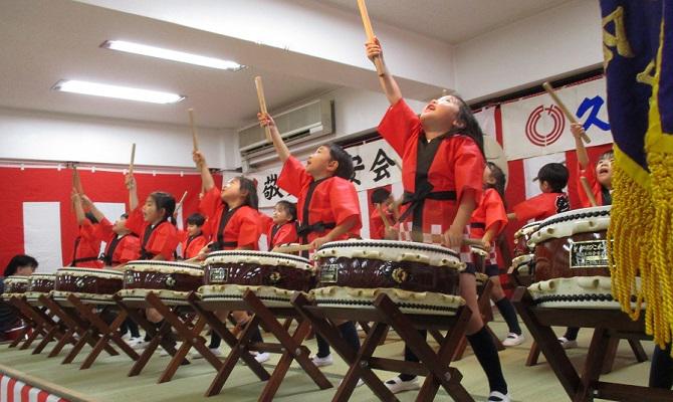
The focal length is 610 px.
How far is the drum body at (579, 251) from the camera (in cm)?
123.0
